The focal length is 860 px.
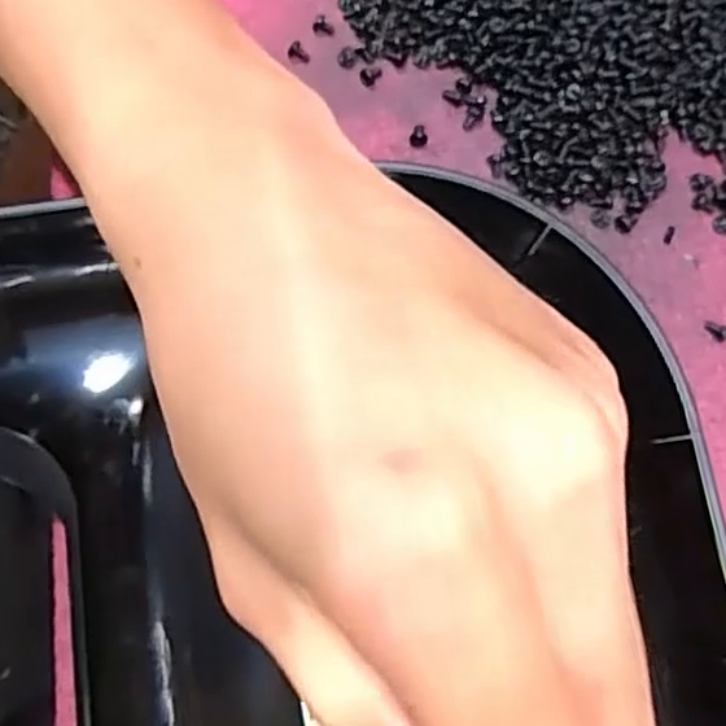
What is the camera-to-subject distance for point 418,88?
9.66 inches

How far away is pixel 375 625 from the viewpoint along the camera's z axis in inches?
4.44

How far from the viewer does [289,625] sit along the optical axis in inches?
5.60

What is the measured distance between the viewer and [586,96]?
236mm

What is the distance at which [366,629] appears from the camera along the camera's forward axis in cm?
11.4

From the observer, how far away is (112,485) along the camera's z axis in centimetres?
22.5

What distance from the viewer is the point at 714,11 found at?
0.786ft

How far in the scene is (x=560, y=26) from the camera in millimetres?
236

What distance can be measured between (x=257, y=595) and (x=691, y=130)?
18.3 centimetres

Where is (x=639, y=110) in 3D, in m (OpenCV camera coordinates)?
(0.079, -0.073, 0.239)

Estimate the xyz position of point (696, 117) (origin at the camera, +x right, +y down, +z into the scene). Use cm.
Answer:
(9.7, -7.2, 24.2)

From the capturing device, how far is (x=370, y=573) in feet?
0.362

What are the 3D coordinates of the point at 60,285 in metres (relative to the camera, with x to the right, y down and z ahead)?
(-0.078, -0.021, 0.221)
